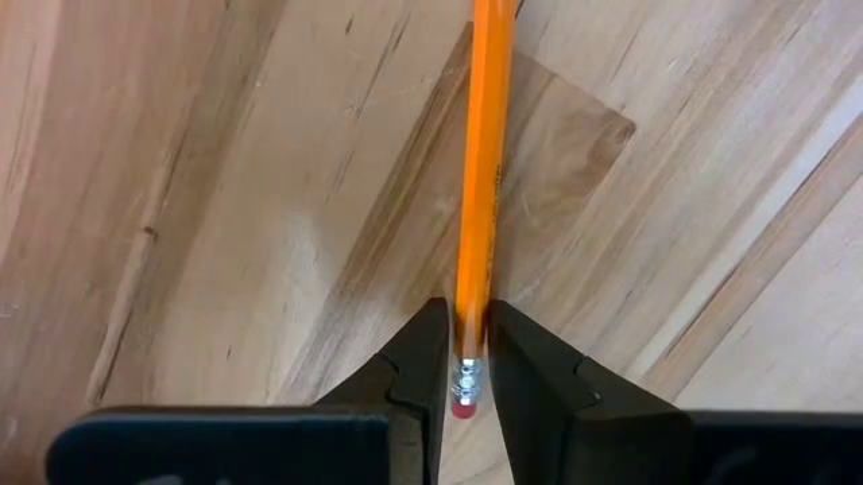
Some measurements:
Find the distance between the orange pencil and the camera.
9.4cm
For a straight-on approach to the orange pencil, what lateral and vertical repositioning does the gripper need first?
right: 0.0cm, then up: 3.8cm
